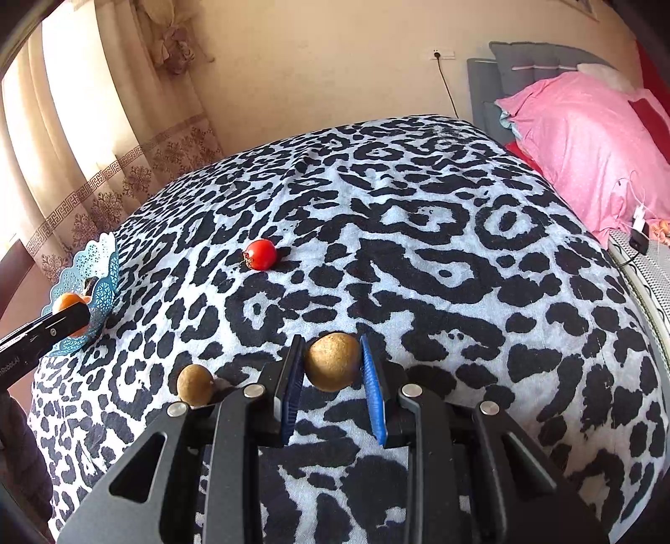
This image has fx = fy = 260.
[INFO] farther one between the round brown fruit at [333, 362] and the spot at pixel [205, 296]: spot at pixel [205, 296]
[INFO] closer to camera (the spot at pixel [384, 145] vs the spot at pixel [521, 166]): spot at pixel [521, 166]
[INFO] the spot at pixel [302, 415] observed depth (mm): 127
